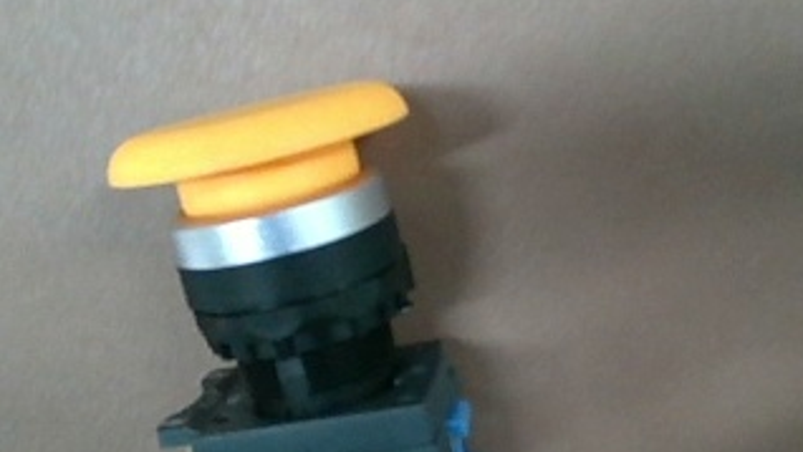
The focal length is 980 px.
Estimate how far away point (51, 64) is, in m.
0.148
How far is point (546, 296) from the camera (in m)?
0.147
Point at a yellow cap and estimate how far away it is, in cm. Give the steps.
Pixel: (256, 157)
Endpoints: (249, 108), (274, 208)
Apparent size = sqrt((274 - 249)**2 + (208 - 108)**2) = 103 px
Physical size ~ 1.3 cm
Depth = focal length * physical size / apparent size = 980 * 1.3 / 103 = 12.4 cm
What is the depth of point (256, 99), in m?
0.146
